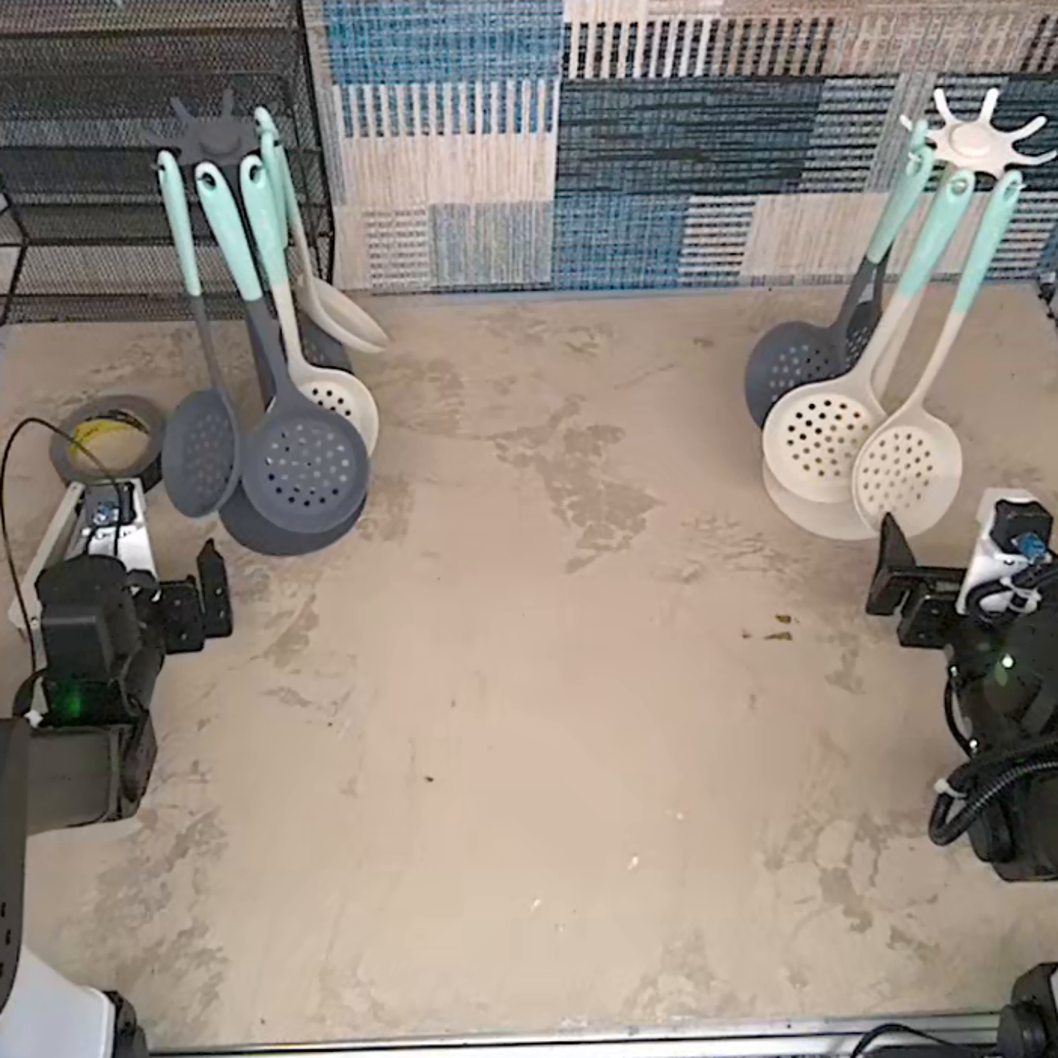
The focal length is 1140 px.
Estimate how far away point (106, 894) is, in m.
0.850
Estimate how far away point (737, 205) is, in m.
1.190
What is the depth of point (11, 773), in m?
0.575
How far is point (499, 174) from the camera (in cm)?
115.2
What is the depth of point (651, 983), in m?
0.807
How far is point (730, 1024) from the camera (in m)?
0.802
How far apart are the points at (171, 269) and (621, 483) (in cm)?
48.3
